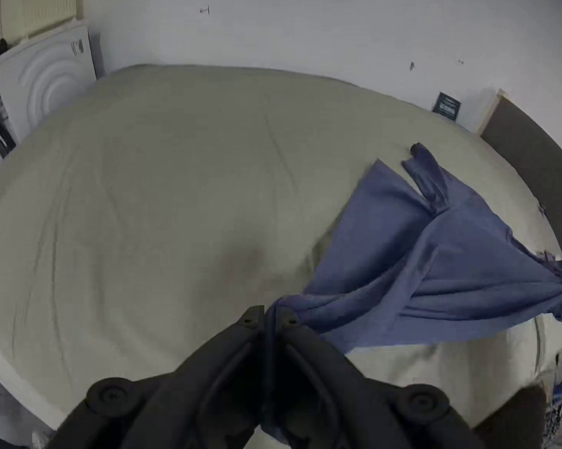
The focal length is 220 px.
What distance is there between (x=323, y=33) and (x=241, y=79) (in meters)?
0.453

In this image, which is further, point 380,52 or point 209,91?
point 380,52

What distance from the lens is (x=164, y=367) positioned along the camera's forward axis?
0.158 metres

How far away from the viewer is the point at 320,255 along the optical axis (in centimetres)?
25.9

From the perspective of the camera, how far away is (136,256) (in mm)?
218

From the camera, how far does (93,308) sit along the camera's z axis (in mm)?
169

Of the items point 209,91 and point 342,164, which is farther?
point 209,91

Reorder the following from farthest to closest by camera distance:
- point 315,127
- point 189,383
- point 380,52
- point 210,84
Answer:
1. point 380,52
2. point 210,84
3. point 315,127
4. point 189,383

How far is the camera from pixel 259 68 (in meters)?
0.776

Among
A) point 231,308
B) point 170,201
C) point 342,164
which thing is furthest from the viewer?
point 342,164

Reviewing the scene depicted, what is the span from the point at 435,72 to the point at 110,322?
138.9cm

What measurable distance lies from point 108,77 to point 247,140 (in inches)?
36.02

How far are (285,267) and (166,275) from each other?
13.3 cm

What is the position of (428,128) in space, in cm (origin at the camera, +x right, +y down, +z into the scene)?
(55.3, -35.0, 64.6)

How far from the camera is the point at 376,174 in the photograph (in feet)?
1.155

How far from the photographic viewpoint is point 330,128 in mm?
463

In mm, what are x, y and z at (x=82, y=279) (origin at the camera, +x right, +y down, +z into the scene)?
(-234, 68, 183)

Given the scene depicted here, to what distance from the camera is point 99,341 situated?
15.2 cm

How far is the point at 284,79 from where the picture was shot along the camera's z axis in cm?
68.6

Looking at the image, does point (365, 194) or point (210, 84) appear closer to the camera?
point (365, 194)

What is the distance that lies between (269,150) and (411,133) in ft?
1.610

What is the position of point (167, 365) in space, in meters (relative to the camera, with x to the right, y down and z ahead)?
(-0.104, 0.133, 0.160)

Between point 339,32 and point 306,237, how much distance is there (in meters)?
0.952
